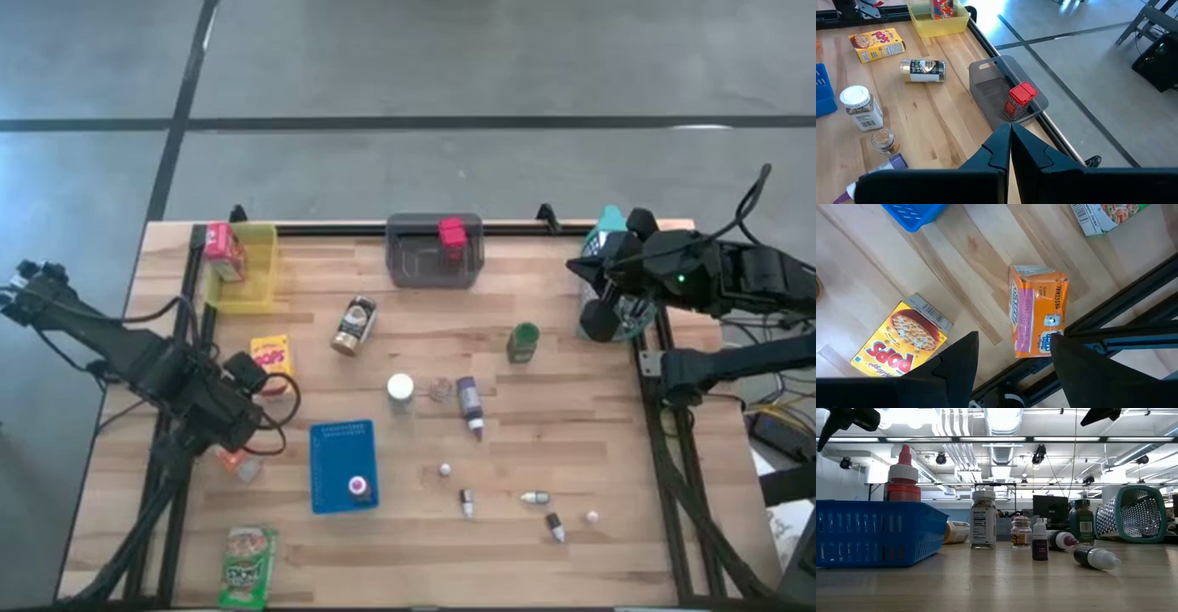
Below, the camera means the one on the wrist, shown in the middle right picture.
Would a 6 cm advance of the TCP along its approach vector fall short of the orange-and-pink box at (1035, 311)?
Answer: no
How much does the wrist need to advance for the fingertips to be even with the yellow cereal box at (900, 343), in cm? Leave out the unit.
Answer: 10.7
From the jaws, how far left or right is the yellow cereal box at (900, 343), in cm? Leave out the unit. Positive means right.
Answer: -13.5
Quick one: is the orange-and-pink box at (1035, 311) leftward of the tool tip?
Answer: no
